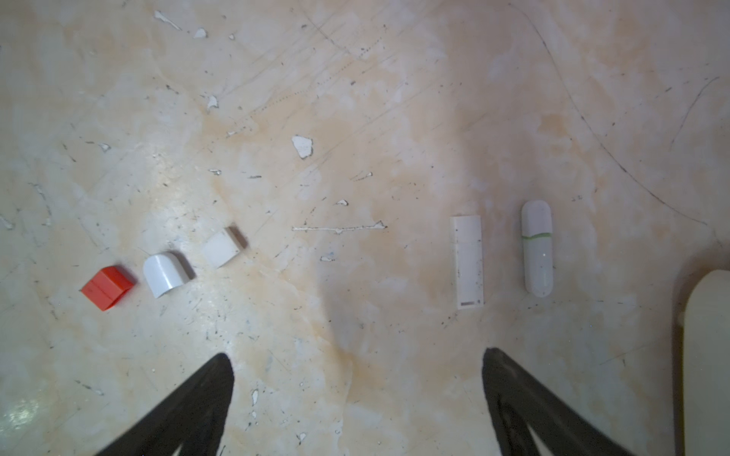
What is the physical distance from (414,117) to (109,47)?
175mm

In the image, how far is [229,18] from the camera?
14.5 cm

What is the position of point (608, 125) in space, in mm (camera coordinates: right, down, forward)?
(176, -61, 178)

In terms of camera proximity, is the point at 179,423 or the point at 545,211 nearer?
the point at 179,423

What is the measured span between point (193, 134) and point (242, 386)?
14.4 cm

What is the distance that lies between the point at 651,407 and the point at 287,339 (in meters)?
0.278

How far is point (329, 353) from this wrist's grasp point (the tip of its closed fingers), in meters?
0.076

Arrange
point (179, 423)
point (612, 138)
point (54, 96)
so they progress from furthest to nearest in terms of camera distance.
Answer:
1. point (612, 138)
2. point (54, 96)
3. point (179, 423)

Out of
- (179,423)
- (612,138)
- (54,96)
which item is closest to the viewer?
(179,423)

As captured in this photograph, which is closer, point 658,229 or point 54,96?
point 54,96

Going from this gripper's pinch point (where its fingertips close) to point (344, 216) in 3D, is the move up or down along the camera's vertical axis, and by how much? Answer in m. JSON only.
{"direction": "up", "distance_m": 0.053}

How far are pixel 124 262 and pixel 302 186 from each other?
108 mm

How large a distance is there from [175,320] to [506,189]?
22.1 cm

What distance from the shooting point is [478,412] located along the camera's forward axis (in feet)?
0.584

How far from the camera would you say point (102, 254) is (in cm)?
14.4

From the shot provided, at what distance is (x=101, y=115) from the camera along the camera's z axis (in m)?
0.140

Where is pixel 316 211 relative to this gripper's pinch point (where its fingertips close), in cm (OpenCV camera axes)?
(-2.5, -5.6, 6.2)

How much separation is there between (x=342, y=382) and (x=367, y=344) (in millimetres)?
28

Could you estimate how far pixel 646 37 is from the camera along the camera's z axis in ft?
0.581

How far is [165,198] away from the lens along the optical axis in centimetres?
14.7

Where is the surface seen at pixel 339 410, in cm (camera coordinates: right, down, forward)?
(-1.1, 11.5, 16.6)

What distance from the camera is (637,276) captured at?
0.187 m

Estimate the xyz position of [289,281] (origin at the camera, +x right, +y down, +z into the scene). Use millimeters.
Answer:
(-41, 35, 157)

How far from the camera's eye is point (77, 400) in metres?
0.147

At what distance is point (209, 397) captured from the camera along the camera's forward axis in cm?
8.2

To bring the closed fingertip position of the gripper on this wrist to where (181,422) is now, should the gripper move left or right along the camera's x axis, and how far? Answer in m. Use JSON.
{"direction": "left", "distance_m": 0.048}

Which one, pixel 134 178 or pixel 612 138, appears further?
pixel 612 138
